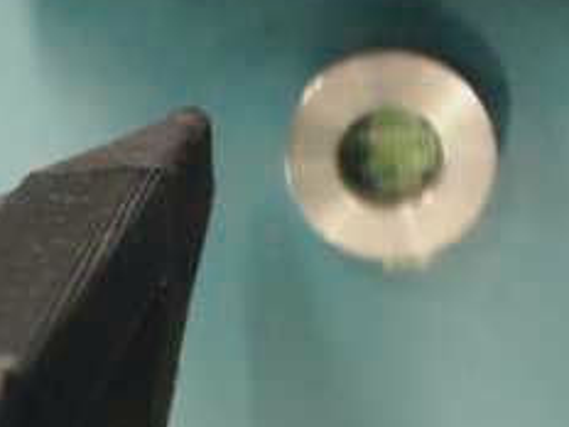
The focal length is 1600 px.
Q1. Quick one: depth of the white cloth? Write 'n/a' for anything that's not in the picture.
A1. n/a

